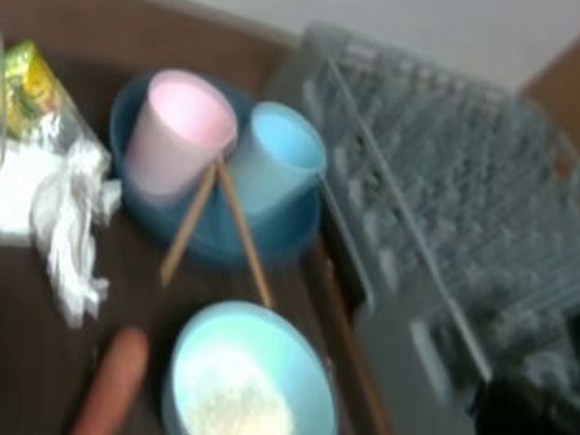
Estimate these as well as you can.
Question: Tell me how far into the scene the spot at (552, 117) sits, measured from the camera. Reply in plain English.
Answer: Estimated at 103.9 cm.

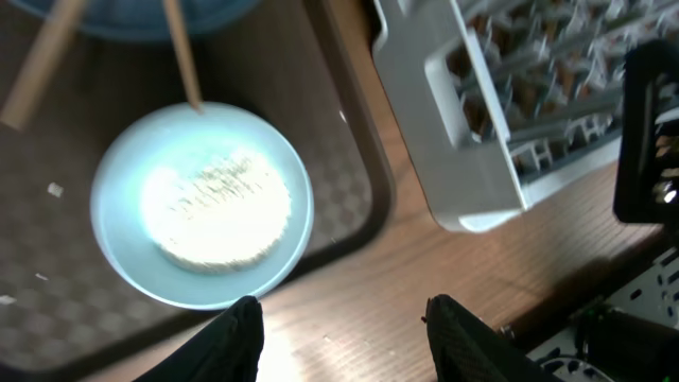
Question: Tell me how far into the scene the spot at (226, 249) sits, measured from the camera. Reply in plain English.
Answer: Estimated at 23.3 cm.

